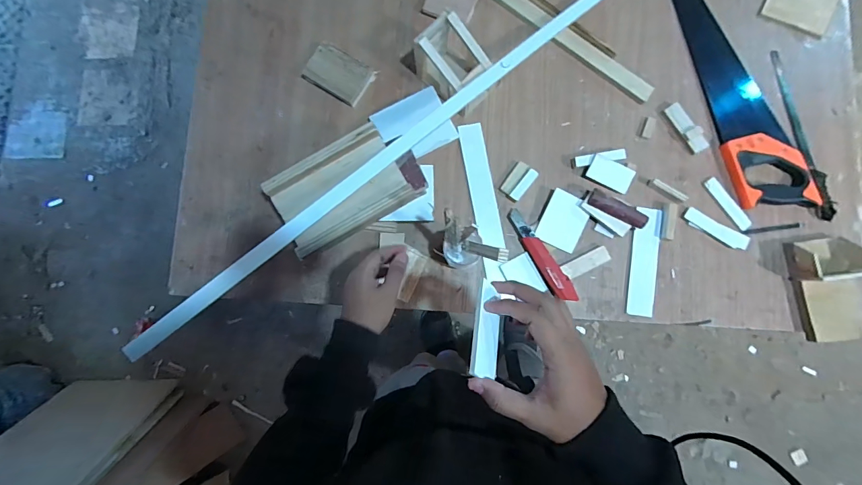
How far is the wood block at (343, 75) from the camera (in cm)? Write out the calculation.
Edges: (310, 57), (366, 90)
Real size across the line of sight ≈ 12.2 cm
Size in the image = √((366 - 310)² + (90 - 57)²) = 65 px
Focal length ≈ 380 px
Depth = focal length · real size / size in the image = 380 · 12.2 / 65 = 71.3 cm
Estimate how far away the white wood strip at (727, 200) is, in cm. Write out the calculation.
Edges: (707, 178), (748, 229)
Real size across the line of sight ≈ 11.3 cm
Size in the image = √((748 - 707)² + (229 - 178)²) = 65 px
Depth = focal length · real size / size in the image = 380 · 11.3 / 65 = 66.1 cm
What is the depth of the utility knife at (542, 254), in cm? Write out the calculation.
Edges: (509, 211), (574, 301)
Real size across the line of sight ≈ 19.1 cm
Size in the image = √((574 - 509)² + (301 - 211)²) = 111 px
Depth = focal length · real size / size in the image = 380 · 19.1 / 111 = 65.4 cm
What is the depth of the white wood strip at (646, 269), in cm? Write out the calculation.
Edges: (649, 208), (638, 316)
Real size across the line of sight ≈ 18.7 cm
Size in the image = √((649 - 638)² + (316 - 208)²) = 109 px
Depth = focal length · real size / size in the image = 380 · 18.7 / 109 = 65.2 cm
